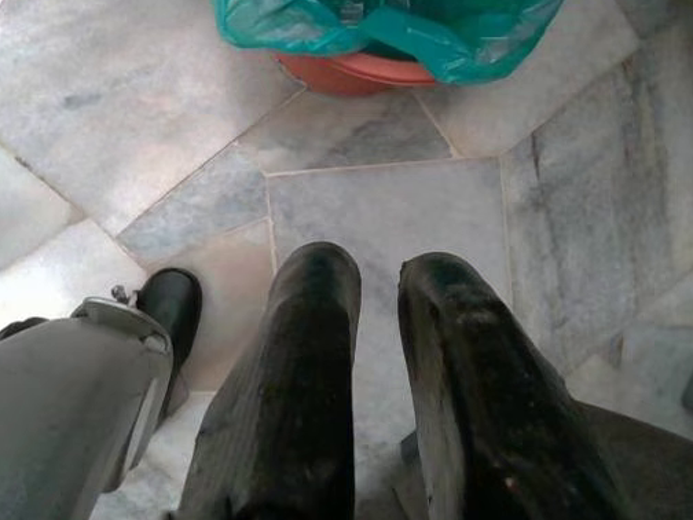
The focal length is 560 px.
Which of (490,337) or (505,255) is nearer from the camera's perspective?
(490,337)

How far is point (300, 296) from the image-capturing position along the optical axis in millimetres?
76

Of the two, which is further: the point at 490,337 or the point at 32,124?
the point at 32,124

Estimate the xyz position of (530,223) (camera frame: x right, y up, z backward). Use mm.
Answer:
(229, 46, -684)

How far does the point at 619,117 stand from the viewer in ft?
2.274

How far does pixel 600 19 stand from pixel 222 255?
1.812ft

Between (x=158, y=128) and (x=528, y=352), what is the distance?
60.7cm

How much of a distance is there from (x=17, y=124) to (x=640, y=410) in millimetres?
851

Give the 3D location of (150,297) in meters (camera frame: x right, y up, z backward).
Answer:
(-0.221, -0.042, -0.612)

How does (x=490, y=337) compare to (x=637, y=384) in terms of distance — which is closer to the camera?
(x=490, y=337)

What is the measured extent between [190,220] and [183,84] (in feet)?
0.502

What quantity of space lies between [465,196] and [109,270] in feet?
1.390

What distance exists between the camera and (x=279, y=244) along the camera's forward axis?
0.637 meters

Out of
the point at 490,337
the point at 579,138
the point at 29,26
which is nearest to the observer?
the point at 490,337

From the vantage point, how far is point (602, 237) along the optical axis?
705 mm

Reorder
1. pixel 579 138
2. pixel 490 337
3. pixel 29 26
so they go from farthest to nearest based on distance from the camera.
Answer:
pixel 579 138, pixel 29 26, pixel 490 337

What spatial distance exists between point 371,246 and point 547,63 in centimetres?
31.6

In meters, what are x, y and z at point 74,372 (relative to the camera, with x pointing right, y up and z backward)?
(-0.106, -0.043, -0.212)

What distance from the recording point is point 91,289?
0.609 m

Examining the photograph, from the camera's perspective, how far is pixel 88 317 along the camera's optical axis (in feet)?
1.129

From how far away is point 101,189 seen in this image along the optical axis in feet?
1.965

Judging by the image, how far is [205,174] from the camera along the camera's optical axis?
24.27 inches

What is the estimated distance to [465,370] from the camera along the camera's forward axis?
6.3 cm
